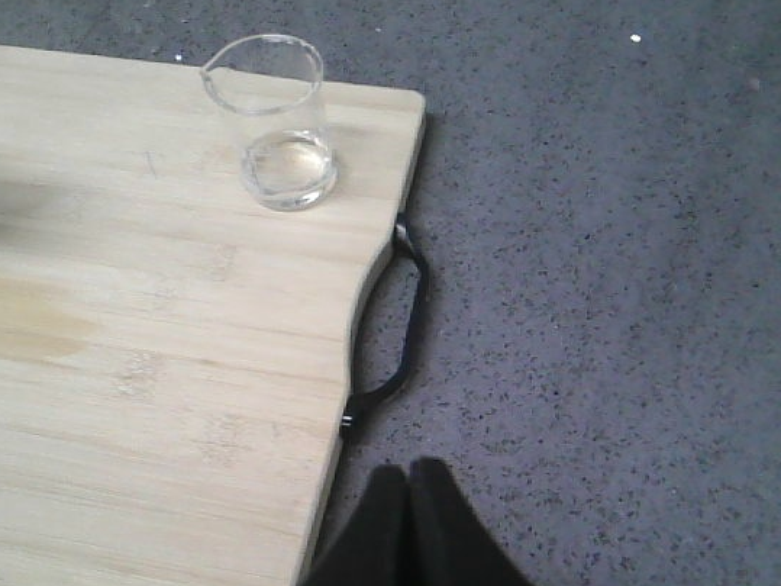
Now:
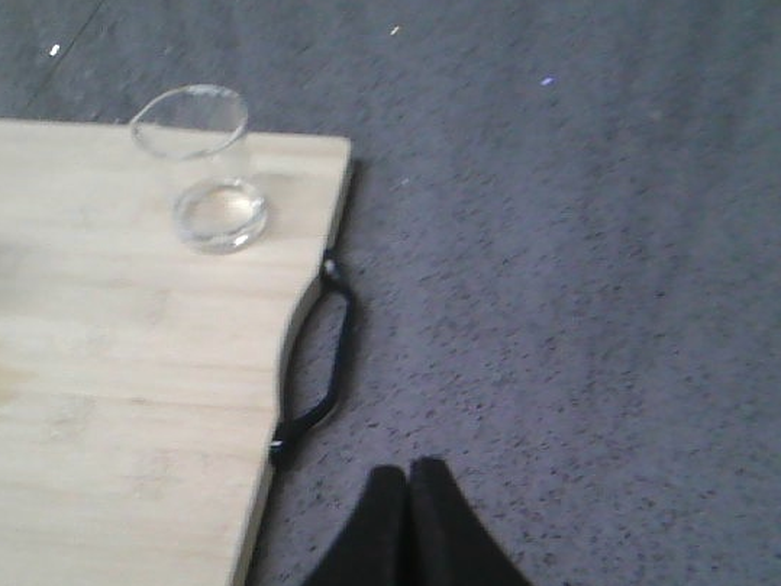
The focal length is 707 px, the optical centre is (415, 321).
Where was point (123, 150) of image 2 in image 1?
[188, 91]
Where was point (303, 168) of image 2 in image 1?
[377, 122]
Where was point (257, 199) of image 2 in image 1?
[327, 154]
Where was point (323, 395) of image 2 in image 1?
[394, 369]
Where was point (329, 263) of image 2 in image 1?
[401, 227]
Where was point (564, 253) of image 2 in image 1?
[651, 231]
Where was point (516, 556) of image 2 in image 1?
[591, 557]
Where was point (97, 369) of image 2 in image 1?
[163, 326]
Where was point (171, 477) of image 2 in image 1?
[239, 448]
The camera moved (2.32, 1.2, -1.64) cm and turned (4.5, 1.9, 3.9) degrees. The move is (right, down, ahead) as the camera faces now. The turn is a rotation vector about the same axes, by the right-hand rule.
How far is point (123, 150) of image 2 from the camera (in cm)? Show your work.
Match in image 1: (188, 91)
Lens distortion: small
With the camera's turn undone = (188, 91) rotated by (-4.5, -1.9, -3.9) degrees = (154, 165)
Shift in x = 154 − 123 = 31 px
Pixels from centre = 154 − 415 = -261 px
Depth = (focal length × move right − pixels from centre × move ahead) ÷ shift = (707 × 2.32 − (-261) × (-1.64)) ÷ 31 = (1640.24 − 428.04) ÷ 31 = 1212.2 ÷ 31 = 39.1 cm
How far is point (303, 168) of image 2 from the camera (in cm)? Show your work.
Match in image 1: (377, 122)
Lens distortion: small
With the camera's turn undone = (377, 122) rotated by (-4.5, -1.9, -3.9) degrees = (343, 184)
Shift in x = 343 − 303 = 40 px
Pixels from centre = 343 − 415 = -72 px
Depth = (focal length × move right − pixels from centre × move ahead) ÷ shift = (707 × 2.32 − (-72) × (-1.64)) ÷ 40 = (1640.24 − 118.08) ÷ 40 = 1522.16 ÷ 40 = 38.1 cm
